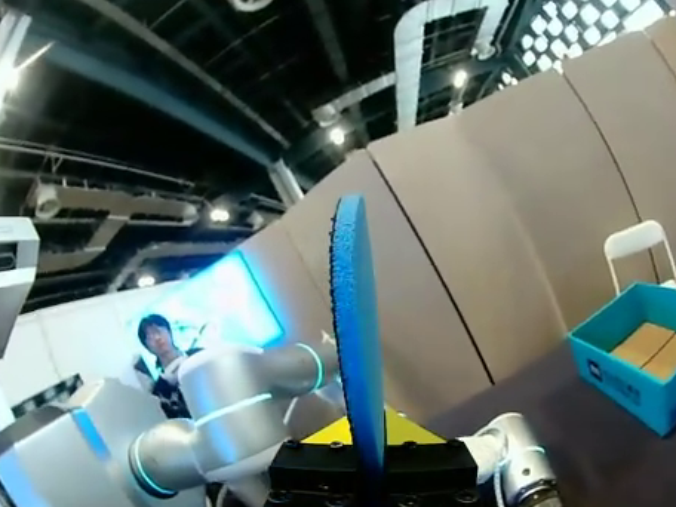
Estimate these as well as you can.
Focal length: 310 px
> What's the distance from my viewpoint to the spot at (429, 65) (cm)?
about 521.6 cm
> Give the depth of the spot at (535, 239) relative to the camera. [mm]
about 1662 mm
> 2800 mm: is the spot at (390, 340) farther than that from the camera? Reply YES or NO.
NO
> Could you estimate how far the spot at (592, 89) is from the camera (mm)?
about 1262 mm
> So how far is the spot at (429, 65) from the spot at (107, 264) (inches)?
about 273.8 in
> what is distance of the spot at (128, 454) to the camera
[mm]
about 342 mm
